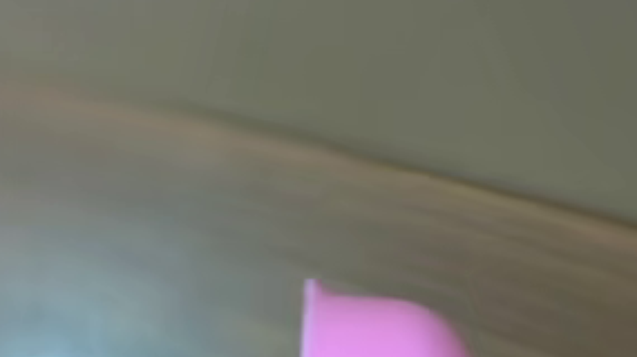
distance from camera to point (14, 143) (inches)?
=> 22.5 inches
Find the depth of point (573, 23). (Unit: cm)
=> 35.5 centimetres
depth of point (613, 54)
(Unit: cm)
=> 35.7 centimetres
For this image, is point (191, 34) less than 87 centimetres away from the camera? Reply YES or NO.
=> YES
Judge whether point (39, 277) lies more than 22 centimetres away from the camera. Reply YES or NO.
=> YES
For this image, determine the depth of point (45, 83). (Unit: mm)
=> 616 millimetres
